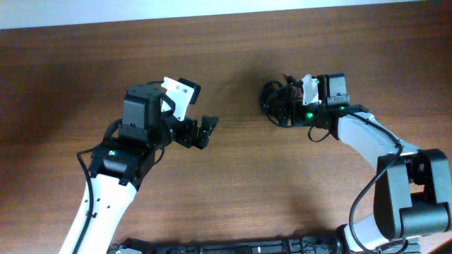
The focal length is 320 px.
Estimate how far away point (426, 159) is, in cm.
48.3
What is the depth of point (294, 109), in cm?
81.5
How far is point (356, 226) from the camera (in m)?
0.643
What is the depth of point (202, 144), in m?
0.648
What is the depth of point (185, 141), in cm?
64.2
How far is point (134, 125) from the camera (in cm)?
52.3
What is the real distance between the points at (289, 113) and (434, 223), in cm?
43.5
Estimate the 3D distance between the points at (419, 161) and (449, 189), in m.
0.052
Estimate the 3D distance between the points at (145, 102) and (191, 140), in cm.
15.3
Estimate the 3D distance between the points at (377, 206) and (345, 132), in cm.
17.3
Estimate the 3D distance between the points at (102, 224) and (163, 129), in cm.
20.4
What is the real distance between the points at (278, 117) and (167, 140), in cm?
37.6
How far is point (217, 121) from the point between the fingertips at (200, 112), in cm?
5.3
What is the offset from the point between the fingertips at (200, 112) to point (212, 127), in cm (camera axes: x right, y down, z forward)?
2.7, 3.3, -3.6
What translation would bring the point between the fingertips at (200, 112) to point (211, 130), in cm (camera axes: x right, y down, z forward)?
2.6, 4.1, -4.3
